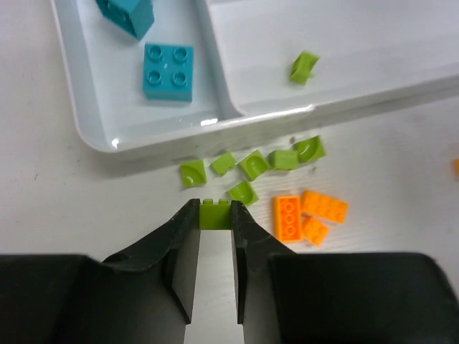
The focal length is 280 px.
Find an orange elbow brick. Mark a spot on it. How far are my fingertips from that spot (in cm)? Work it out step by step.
Where the fingertips would meet: at (220, 206), depth ≈ 14.9 cm
Orange elbow brick: at (314, 231), depth ≈ 19.7 cm
Forward = object depth - fingertip depth = 19.7 - 14.9 = 4.8 cm
Right of the fingertips ≈ 6.5 cm
Down from the fingertips ≈ 2.3 cm
Distance = sqrt(forward^2 + right^2 + down^2) = sqrt(4.8^2 + 6.5^2 + 2.3^2) = 8.4 cm
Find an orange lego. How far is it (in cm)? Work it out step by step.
Position in the image: (287, 214)
Opposite edges: (286, 195), (288, 242)
Size in the image = sqrt((288 - 286)^2 + (242 - 195)^2) = 47 px
Physical size ≈ 3.2 cm
Distance = focal length * physical size / size in the image = 280 * 3.2 / 47 = 19.1 cm
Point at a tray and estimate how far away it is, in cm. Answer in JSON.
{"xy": [384, 50], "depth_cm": 21.8}
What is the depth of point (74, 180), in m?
0.189
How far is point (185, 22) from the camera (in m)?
0.202
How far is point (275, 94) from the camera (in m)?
0.205
